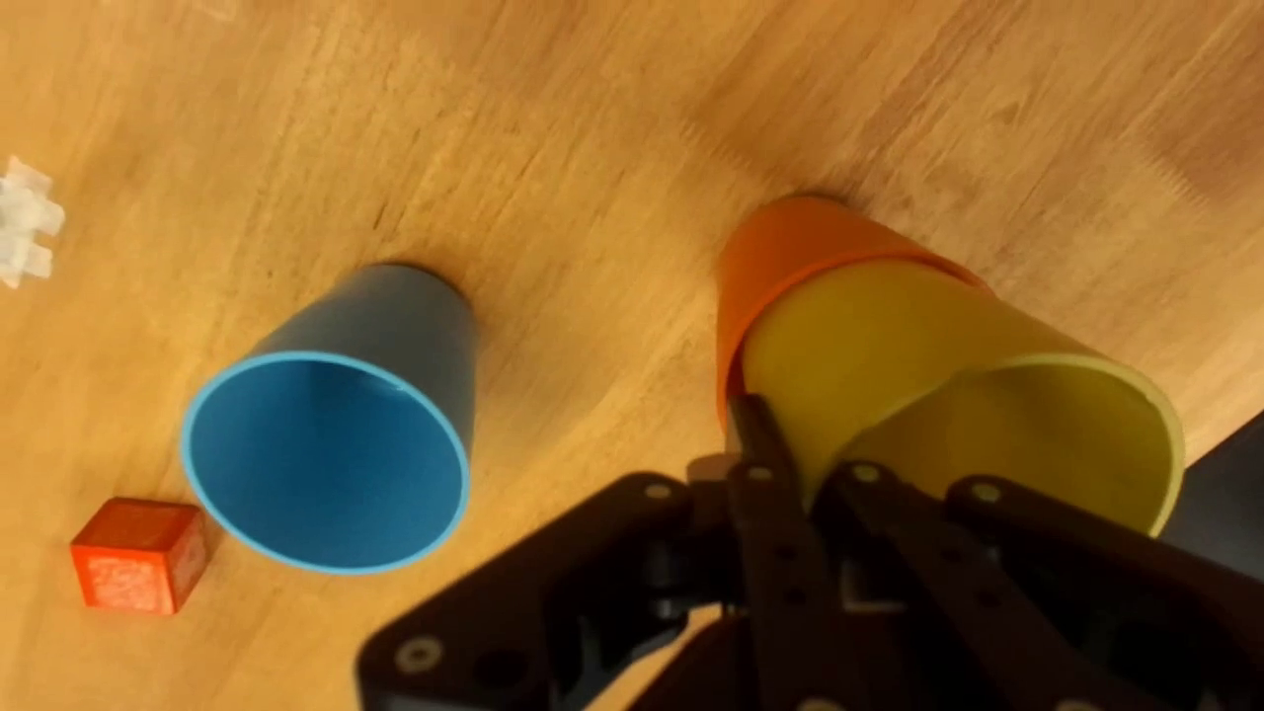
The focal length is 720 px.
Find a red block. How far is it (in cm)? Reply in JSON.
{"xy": [138, 559], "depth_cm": 29.0}
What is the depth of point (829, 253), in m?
0.187
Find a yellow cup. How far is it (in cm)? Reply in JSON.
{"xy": [878, 335], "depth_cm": 14.9}
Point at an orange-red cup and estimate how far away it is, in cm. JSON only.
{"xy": [789, 243], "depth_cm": 20.7}
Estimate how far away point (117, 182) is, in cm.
24.1
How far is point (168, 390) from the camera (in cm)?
28.3
